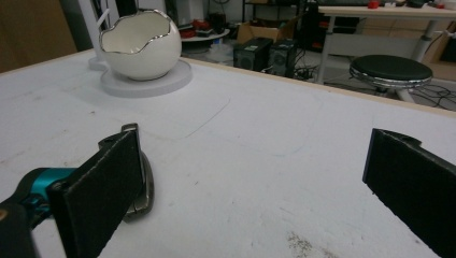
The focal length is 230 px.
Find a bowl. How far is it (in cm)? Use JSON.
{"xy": [144, 59], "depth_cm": 36.8}
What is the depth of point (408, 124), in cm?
30.6
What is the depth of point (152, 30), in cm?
42.6
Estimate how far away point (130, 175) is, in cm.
8.3
